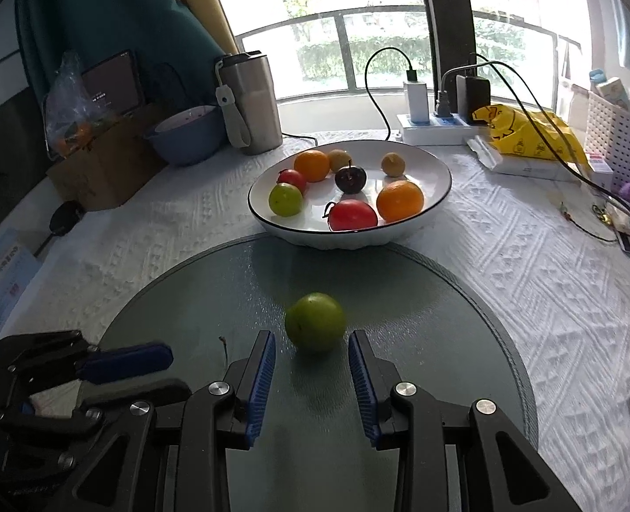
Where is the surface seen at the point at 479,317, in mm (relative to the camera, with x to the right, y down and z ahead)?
(97, 35, 136)

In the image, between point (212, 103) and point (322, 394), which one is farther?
point (212, 103)

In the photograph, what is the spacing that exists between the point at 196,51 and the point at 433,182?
15.74 inches

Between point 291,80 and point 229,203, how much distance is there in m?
1.845

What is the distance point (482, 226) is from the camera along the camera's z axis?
0.629 ft

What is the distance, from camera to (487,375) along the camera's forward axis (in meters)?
0.110

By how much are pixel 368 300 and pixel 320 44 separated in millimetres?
1945

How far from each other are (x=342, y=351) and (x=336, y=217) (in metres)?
0.090

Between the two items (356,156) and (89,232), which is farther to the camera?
(89,232)

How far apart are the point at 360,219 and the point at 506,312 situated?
11.5cm

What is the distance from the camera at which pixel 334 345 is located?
135mm

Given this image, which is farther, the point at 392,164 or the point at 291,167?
the point at 291,167

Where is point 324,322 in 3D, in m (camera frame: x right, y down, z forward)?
(0.004, 0.032, 0.130)

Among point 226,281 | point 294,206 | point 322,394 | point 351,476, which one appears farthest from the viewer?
point 294,206

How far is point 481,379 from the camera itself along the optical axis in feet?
0.360

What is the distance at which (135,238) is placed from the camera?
0.946ft

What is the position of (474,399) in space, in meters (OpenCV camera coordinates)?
(0.080, 0.070, 0.104)

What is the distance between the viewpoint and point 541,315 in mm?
124

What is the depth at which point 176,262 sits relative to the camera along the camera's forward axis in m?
0.236

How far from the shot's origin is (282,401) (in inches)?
4.96

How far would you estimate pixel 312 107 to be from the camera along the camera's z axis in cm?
169.2

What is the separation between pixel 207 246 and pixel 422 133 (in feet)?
0.960

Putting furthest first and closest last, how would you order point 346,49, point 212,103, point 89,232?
point 346,49, point 212,103, point 89,232
